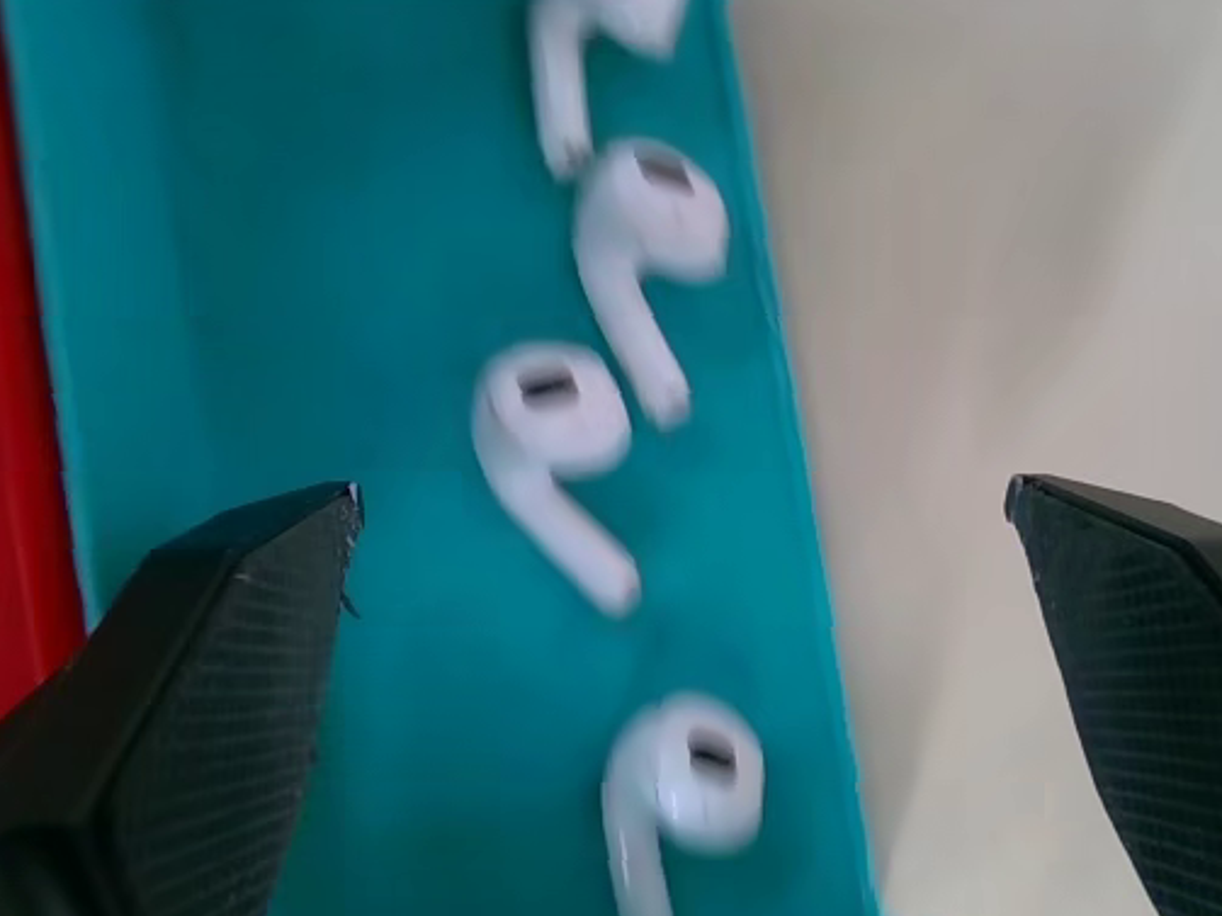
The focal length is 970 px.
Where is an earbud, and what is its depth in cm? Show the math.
Position in the image: (686, 766)
Opposite edges: (606, 835), (751, 835)
Apparent span = 751 − 606 = 145 px
Physical span ≈ 2.4 cm
Depth = focal length × physical span ÷ apparent span = 970 × 2.4 ÷ 145 = 16.1 cm
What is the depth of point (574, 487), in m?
0.165
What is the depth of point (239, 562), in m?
0.073
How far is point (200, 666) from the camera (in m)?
0.064
